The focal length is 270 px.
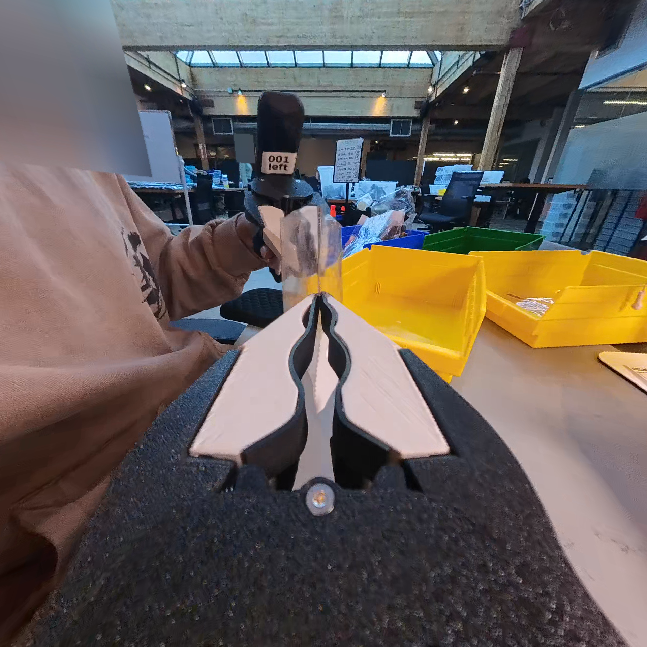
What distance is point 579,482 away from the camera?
222mm

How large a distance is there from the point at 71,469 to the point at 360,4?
610.5 centimetres

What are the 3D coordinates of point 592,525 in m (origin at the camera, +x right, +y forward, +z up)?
(0.192, 0.194, -0.144)

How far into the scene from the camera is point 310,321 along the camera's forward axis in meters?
0.113

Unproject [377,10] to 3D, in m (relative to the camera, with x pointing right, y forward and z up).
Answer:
(0.786, 3.971, 4.582)

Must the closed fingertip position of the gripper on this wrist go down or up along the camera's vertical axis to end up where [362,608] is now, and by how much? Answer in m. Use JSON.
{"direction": "down", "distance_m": 0.056}

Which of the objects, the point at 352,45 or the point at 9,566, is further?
the point at 352,45

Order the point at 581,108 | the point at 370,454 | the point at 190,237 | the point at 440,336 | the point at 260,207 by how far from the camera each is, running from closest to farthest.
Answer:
the point at 370,454 → the point at 260,207 → the point at 190,237 → the point at 440,336 → the point at 581,108

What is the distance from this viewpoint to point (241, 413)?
2.86 inches

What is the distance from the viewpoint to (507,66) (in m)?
4.206

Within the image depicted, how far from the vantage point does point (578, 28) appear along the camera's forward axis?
156.79 inches

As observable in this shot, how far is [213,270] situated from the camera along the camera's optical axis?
15.04 inches

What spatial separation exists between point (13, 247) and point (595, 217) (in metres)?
6.347

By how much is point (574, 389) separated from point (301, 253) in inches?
14.67

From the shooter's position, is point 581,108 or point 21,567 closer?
point 21,567

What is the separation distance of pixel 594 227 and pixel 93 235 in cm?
629.6

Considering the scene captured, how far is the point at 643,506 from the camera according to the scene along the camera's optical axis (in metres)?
0.206

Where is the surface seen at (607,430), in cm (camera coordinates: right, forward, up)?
(28.3, 27.1, -10.7)

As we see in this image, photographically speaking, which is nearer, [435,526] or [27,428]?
[435,526]

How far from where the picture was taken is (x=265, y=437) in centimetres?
6.6

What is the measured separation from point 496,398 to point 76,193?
46.3cm

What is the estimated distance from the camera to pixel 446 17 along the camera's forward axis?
3.949 metres

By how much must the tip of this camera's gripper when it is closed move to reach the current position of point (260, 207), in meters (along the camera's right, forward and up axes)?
(-0.067, 0.137, 0.110)

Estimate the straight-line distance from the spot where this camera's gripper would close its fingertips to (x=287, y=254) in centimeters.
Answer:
4.4

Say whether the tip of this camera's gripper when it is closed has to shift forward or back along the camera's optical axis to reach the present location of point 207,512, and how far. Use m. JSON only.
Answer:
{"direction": "back", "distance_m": 0.103}

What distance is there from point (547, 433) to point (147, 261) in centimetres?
47.3

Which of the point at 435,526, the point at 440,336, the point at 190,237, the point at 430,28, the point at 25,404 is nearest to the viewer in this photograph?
the point at 435,526
